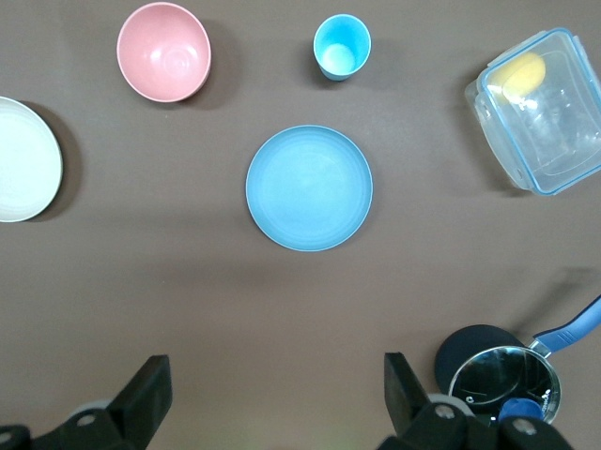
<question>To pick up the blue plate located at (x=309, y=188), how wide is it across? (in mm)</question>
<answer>203</answer>
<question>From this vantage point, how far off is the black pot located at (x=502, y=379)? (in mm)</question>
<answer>548</answer>
